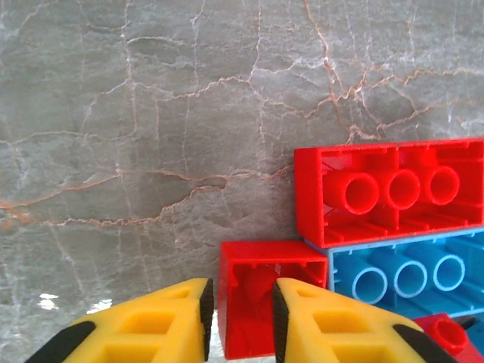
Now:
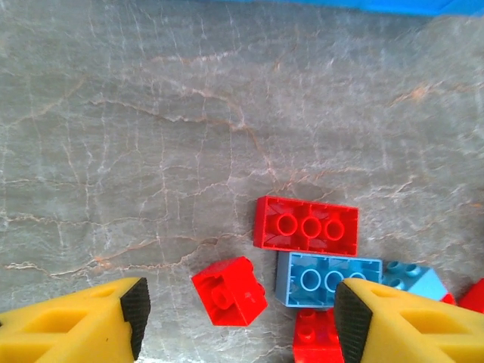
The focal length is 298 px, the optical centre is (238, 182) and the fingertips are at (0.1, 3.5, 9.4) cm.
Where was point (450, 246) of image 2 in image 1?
out of view
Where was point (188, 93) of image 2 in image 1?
out of view
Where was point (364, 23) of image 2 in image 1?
out of view
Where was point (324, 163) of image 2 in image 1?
[421, 57]
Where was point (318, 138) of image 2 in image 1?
[418, 8]
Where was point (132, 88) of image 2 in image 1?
out of view
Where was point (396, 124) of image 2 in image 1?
out of view
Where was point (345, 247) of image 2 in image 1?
[462, 212]
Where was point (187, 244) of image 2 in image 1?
[172, 186]
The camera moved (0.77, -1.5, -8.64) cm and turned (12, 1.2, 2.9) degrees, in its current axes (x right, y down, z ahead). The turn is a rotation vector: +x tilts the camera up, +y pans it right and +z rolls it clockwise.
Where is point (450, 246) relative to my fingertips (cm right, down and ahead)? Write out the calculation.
Same point in image 1: out of view, so can't triangulate
Depth by eye: about 23.2 cm
Right of the camera: about 16.7 cm
Down from the camera: about 5.0 cm
From the fingertips = (right, down, depth) - fingertips = (16.7, 5.0, 23.2) - (0.1, 3.5, 9.4) = (16.6, 1.5, 13.8) cm
Would the fingertips close on that exact spot? no
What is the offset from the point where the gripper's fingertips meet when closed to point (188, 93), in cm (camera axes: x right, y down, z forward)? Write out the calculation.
Same point in image 1: out of view, so can't triangulate
Depth by eye: about 20.1 cm
Right of the camera = (x - centre x) * depth / focal length = (188 - 238) * 20.1 / 298 = -3.4 cm
Down from the camera = (y - centre y) * depth / focal length = (93 - 182) * 20.1 / 298 = -6.0 cm
From the fingertips = (right, down, depth) - fingertips = (-3.4, -6.0, 20.1) - (0.1, 3.5, 9.4) = (-3.5, -9.5, 10.7) cm
Would the fingertips close on that exact spot? no
